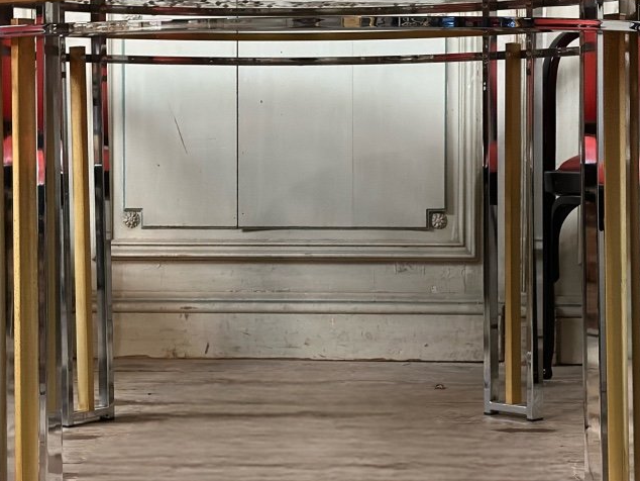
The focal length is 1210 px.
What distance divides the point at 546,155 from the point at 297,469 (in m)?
0.96

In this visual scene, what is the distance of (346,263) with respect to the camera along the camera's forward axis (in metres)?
2.62

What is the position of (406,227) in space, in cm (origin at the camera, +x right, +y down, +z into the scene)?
(18, -3, 261)

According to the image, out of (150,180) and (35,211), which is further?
(150,180)

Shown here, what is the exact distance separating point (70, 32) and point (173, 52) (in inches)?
51.0

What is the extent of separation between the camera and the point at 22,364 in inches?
53.8

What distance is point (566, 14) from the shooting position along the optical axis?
2.53 metres

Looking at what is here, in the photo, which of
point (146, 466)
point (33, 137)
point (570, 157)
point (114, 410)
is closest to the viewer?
point (33, 137)

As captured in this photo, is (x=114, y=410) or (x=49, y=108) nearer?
(x=49, y=108)

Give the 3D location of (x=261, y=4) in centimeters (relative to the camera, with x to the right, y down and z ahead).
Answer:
(-8, -33, 171)

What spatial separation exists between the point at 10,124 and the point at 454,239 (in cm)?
143

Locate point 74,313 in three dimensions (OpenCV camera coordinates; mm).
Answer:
(-404, 120, 1989)

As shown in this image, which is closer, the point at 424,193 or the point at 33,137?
the point at 33,137

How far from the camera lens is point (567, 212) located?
94.4 inches

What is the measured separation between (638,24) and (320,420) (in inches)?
36.1

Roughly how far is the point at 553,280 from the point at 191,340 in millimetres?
778

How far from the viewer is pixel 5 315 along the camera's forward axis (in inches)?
54.0

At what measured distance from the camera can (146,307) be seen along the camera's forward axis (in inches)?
103

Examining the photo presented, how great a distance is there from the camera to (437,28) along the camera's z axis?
53.1 inches

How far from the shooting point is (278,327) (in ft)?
8.58

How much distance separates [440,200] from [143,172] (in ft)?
2.10

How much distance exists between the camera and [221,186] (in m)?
2.61

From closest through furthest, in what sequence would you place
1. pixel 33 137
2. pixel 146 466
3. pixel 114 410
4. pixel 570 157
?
1. pixel 33 137
2. pixel 146 466
3. pixel 114 410
4. pixel 570 157
